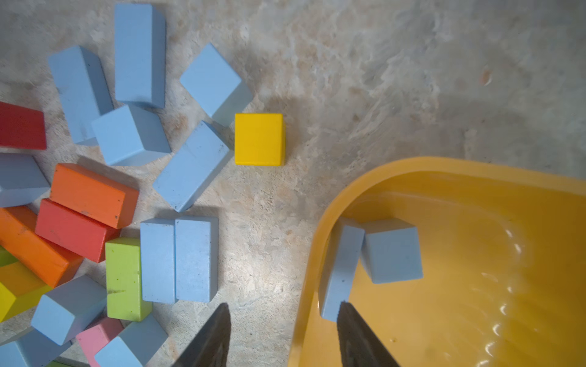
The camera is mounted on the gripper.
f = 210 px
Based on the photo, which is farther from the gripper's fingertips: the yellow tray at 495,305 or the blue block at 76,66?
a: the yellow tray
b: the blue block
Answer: b
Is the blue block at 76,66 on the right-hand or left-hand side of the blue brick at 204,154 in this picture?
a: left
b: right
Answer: a
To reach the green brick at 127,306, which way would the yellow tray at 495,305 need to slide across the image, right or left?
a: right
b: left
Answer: b
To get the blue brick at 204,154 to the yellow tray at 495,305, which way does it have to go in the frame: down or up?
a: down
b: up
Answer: a
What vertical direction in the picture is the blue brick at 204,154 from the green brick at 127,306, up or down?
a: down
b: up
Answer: b
